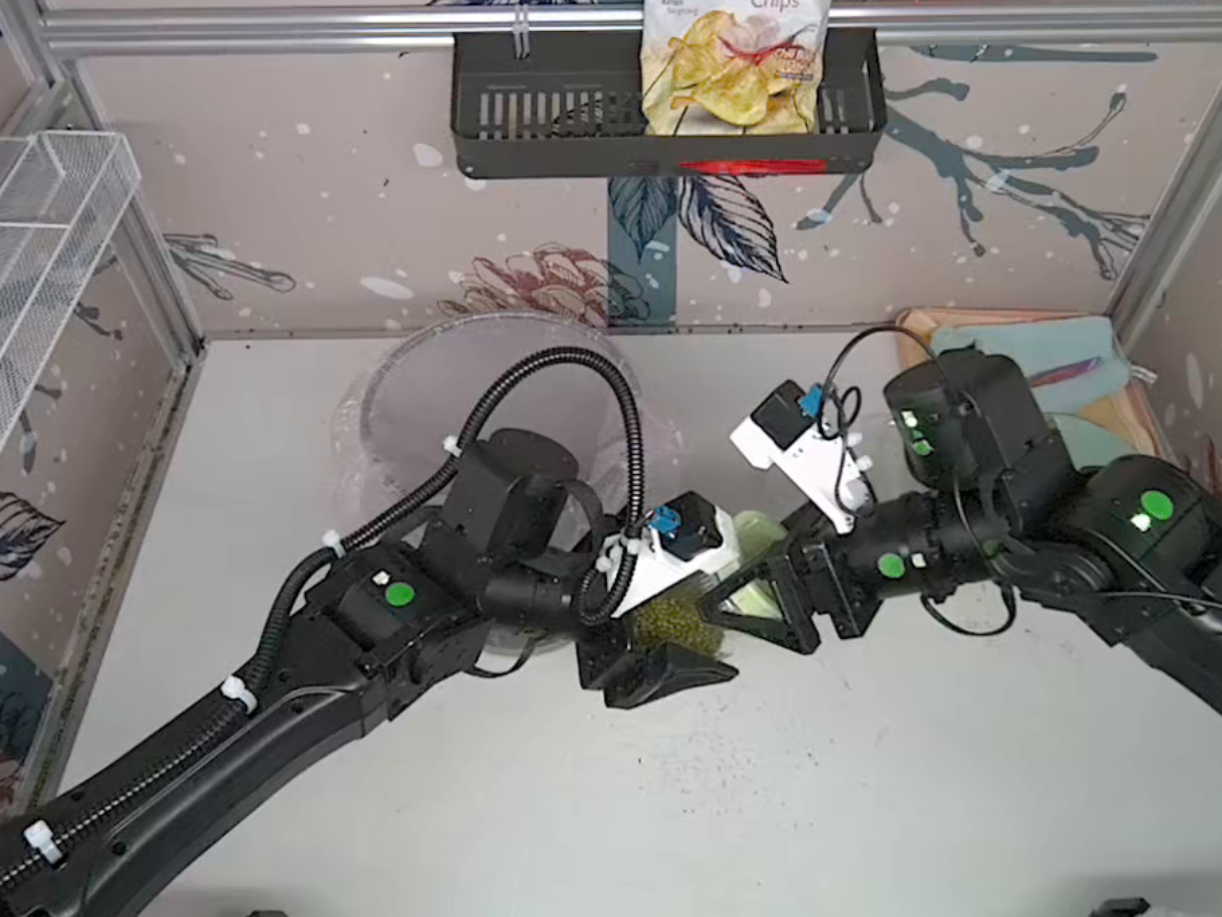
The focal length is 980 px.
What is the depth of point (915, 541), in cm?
55.3
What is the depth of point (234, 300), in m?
1.248
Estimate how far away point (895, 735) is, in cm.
90.3
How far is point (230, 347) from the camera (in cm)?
125.2
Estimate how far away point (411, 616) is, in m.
0.520
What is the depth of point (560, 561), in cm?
61.9
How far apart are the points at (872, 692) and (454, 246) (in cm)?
69.5
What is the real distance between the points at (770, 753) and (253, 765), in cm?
55.6
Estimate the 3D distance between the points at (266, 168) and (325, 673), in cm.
77.4
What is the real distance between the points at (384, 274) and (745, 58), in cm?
54.3
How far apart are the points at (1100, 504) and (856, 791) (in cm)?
50.0
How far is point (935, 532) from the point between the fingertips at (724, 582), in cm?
15.3
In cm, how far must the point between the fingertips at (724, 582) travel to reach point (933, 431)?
19.6
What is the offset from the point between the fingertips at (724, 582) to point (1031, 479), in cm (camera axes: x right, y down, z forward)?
14.2, -7.8, -14.7
